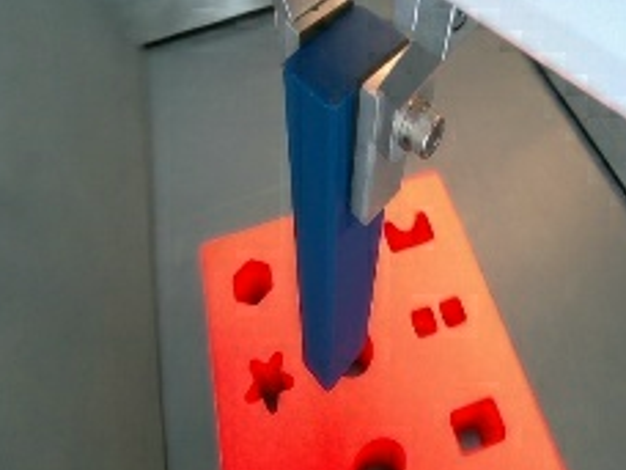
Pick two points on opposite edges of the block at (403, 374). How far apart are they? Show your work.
Actual size ≈ 22.8 cm
Edges: (221, 436), (510, 339)
Size in the image = √((510 − 221)² + (436 − 339)²) = 305 px
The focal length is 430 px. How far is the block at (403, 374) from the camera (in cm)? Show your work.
Distance = focal length × actual size ÷ size in the image = 430 × 22.8 ÷ 305 = 32.1 cm
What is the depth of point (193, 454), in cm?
35.9
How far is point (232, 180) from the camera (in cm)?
49.1
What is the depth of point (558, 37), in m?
0.072
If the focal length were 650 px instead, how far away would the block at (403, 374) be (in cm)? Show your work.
Distance = focal length × actual size ÷ size in the image = 650 × 22.8 ÷ 305 = 48.6 cm
